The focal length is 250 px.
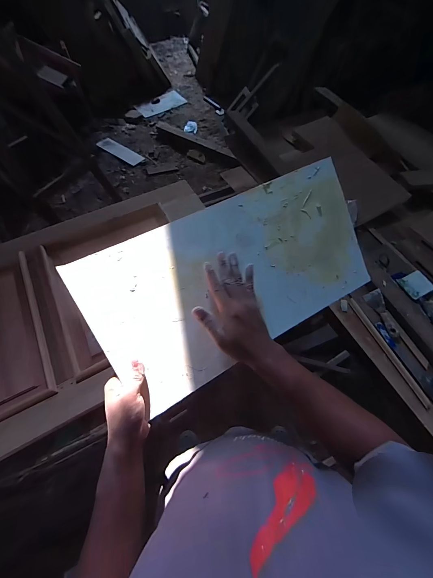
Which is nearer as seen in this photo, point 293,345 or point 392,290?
point 392,290

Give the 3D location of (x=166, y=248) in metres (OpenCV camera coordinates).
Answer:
(-0.085, -0.069, 0.425)

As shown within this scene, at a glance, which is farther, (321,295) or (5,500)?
(5,500)

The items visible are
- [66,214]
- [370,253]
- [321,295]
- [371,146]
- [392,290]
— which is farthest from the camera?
[66,214]

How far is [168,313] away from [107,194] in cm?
225.3

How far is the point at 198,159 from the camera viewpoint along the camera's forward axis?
257.8 cm

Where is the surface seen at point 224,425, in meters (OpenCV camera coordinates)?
(0.042, 0.768, 1.410)

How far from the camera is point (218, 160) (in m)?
2.50

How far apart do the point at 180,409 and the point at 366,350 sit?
104.9cm

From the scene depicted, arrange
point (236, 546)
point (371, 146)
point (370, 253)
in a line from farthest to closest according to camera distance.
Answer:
1. point (371, 146)
2. point (370, 253)
3. point (236, 546)

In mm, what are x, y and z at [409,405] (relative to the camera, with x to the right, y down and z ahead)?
(570, 344, 740)

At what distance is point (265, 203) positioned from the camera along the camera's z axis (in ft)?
1.58

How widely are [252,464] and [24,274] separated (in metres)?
1.03

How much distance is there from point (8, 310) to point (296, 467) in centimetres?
100.2

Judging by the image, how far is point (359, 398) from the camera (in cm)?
148.3

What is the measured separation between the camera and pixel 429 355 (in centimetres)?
76.8

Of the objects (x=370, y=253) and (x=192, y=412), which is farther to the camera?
(x=192, y=412)

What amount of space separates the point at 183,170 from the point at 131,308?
2494 mm

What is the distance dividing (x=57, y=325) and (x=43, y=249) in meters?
0.35

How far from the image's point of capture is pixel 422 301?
83.8 cm

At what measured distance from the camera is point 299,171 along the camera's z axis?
501 millimetres

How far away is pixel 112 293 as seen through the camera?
0.40 metres

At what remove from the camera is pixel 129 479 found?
37.1 cm
